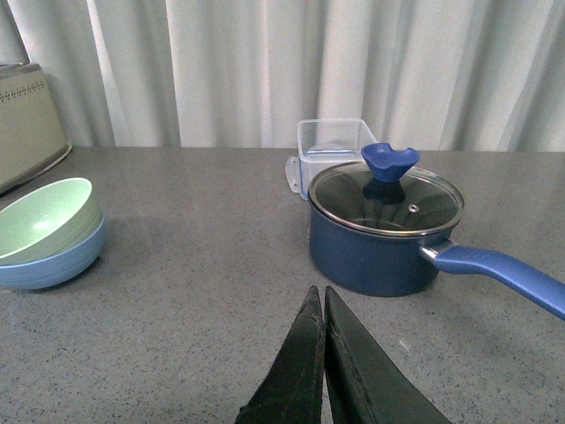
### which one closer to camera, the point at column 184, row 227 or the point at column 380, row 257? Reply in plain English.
Of the point at column 184, row 227 and the point at column 380, row 257, the shallower in depth is the point at column 380, row 257.

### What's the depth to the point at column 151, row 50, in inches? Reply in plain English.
The depth of the point at column 151, row 50 is 27.5 inches.

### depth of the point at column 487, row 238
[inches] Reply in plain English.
The range from the camera to the point at column 487, row 238 is 18.9 inches.

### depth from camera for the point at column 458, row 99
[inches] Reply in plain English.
The depth at the point at column 458, row 99 is 28.6 inches.

